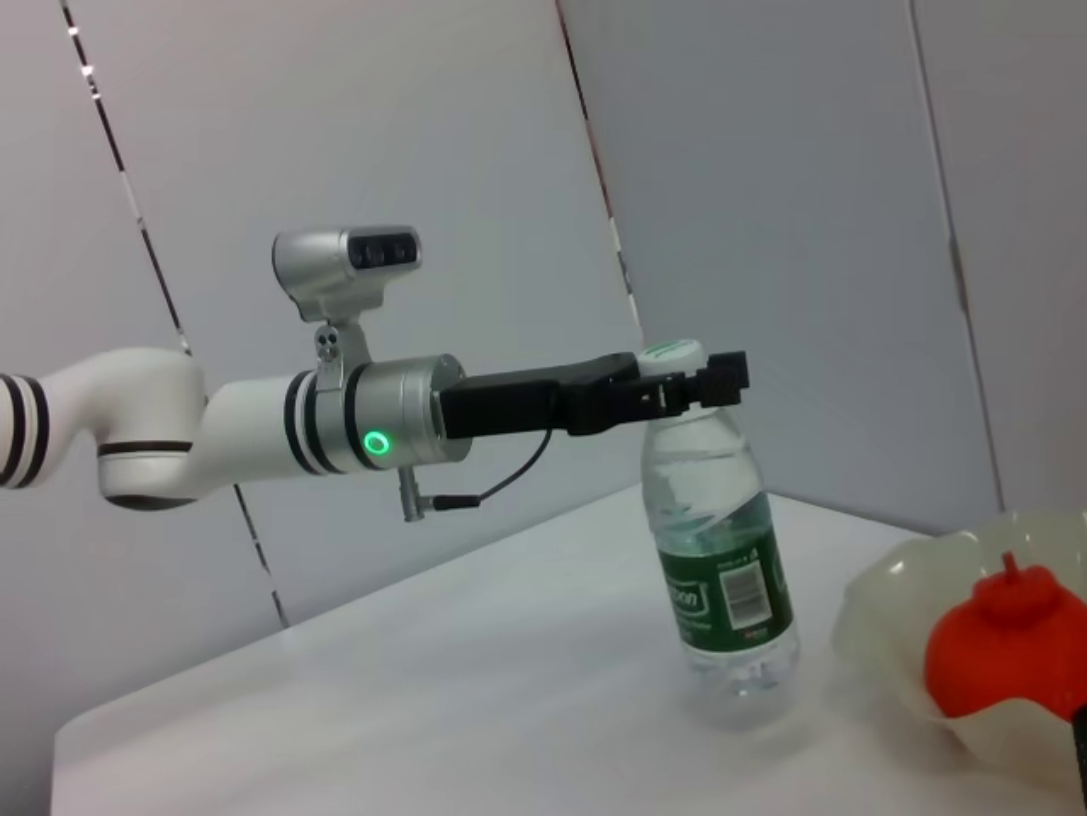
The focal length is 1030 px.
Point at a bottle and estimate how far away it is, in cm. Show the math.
Position in the image: (707, 505)
Edges: (666, 583), (778, 553)
Apparent size = sqrt((778 - 666)^2 + (583 - 553)^2) = 116 px
Physical size: about 5.9 cm
Distance = focal length * physical size / apparent size = 1030 * 5.9 / 116 = 52.4 cm
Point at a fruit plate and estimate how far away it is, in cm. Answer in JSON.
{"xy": [926, 577], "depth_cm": 58.0}
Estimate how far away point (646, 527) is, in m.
0.899
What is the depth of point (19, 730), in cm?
82.4
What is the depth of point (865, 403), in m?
0.749
